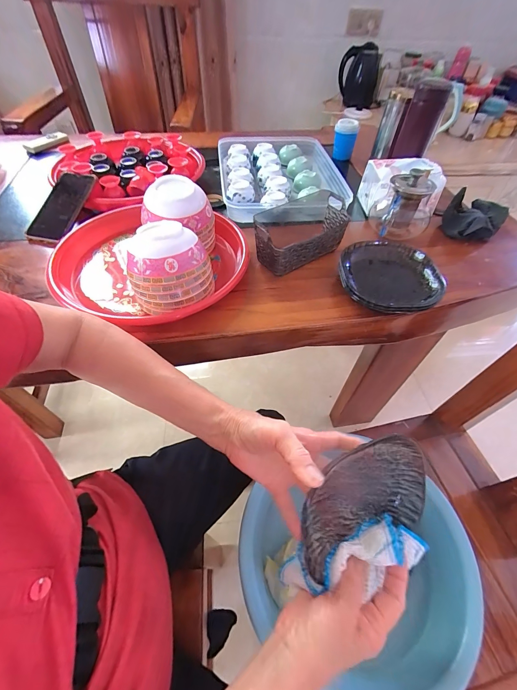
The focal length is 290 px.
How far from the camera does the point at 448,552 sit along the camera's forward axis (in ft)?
1.36

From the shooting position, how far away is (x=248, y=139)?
2.509 feet

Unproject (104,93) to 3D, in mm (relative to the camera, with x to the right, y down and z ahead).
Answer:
(-807, -1317, 1528)

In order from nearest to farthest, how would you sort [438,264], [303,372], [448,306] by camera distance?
[448,306] < [438,264] < [303,372]

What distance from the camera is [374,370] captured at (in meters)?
0.83

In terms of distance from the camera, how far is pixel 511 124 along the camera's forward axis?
5.184 ft

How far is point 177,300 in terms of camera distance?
1.273ft

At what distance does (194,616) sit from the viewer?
0.45 metres

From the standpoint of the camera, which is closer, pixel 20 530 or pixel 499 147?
pixel 20 530

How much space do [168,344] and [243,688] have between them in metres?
0.34

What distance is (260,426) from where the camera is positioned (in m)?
0.27

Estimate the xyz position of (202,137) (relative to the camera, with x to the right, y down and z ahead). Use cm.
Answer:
(-18.0, -66.8, 94.1)

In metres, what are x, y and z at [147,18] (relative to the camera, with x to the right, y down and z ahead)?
(-0.537, -1.579, 1.412)

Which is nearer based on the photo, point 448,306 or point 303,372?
point 448,306

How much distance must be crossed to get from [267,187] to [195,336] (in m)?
0.41

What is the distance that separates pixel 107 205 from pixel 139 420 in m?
0.81

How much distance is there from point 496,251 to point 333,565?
23.37 inches

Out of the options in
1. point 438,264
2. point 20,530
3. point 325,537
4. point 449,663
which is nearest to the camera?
point 20,530

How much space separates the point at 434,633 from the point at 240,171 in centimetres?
83.5

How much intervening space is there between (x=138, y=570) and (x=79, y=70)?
2.11 m

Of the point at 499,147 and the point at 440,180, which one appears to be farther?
the point at 499,147

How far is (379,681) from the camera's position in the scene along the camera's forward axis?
1.133 ft

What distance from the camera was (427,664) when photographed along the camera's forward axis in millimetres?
345
